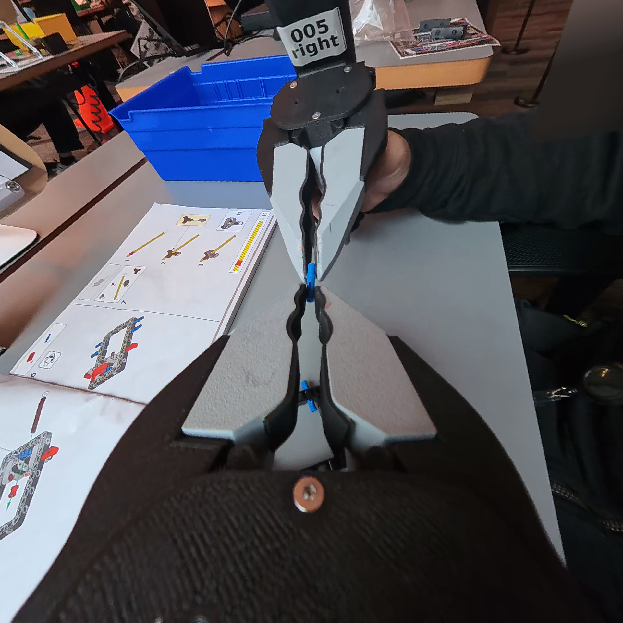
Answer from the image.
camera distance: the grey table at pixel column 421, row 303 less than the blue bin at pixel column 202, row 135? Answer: Yes.
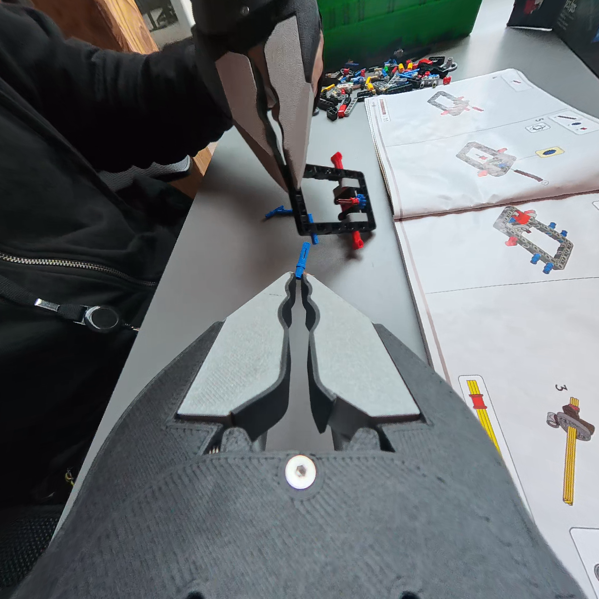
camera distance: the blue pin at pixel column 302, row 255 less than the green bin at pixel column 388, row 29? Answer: Yes.
